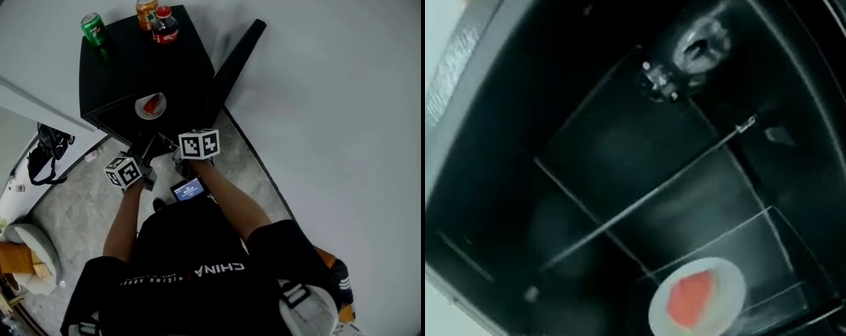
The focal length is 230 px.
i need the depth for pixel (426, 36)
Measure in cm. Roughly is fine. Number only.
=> 41
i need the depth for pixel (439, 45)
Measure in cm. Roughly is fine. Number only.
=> 42
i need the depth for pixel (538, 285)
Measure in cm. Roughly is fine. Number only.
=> 28
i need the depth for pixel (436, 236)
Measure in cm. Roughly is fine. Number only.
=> 19
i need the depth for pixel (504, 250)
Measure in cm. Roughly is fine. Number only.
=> 26
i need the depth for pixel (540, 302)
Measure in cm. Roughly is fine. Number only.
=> 26
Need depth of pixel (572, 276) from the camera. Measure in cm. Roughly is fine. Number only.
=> 34
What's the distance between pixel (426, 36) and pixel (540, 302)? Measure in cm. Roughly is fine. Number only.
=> 66
